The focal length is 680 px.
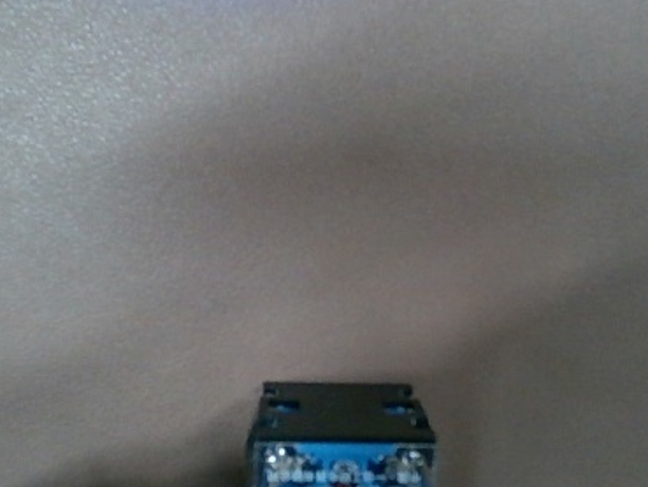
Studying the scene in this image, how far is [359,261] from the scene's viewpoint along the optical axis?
5.51 inches

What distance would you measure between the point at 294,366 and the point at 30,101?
7.4 cm

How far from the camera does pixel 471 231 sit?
14.0 centimetres

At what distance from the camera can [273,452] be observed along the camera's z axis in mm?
120

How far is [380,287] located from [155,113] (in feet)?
0.186

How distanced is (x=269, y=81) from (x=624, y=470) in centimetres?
11.5

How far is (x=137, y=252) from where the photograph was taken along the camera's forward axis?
0.453ft

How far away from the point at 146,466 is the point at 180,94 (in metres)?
0.079

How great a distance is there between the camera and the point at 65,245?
0.450ft

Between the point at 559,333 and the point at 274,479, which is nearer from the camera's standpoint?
the point at 274,479

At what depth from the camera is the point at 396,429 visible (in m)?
0.124

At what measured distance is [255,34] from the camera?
0.432 ft

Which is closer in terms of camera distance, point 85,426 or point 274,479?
point 274,479

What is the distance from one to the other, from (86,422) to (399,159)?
0.086 metres

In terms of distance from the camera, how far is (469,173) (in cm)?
13.8

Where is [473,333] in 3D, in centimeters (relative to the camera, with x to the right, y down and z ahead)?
(3.2, 1.9, 14.3)

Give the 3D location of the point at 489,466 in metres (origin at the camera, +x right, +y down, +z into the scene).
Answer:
(0.037, 0.050, 0.149)

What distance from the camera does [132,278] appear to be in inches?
5.47

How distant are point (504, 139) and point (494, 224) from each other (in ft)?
0.056

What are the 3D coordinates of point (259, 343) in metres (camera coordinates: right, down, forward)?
(-0.014, 0.021, 0.142)
